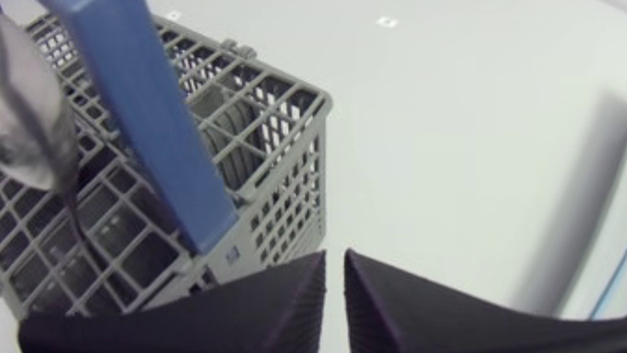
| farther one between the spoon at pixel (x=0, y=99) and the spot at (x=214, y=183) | the spot at (x=214, y=183) |
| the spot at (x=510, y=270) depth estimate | 24 cm |
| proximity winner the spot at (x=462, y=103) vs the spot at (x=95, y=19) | the spot at (x=95, y=19) |
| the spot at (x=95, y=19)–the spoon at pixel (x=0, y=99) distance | 3 cm |
